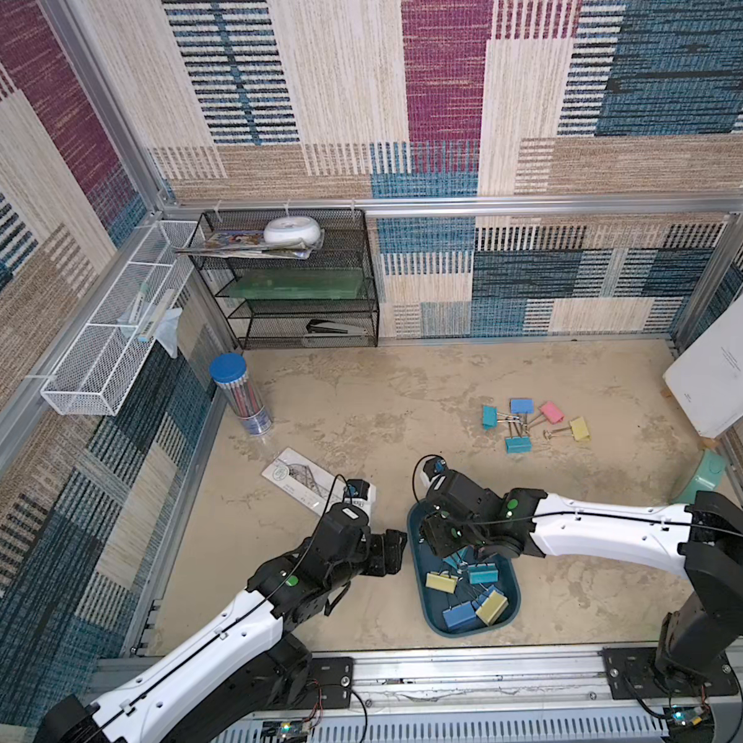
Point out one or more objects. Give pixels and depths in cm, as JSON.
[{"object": "blue binder clip front", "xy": [458, 615], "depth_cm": 80.3}, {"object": "white ruler package", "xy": [311, 482], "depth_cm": 97.5}, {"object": "yellow binder clip front", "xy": [490, 610], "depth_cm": 78.9}, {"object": "mint green tape roll", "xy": [712, 465], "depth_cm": 84.9}, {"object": "teal binder clip", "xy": [512, 446], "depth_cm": 101.9}, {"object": "black wire shelf rack", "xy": [290, 278], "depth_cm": 108.6}]
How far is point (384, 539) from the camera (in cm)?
72.7
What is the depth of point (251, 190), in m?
0.936
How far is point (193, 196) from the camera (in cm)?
94.2
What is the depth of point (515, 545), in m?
0.591
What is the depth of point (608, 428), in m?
1.057
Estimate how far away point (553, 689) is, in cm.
74.4
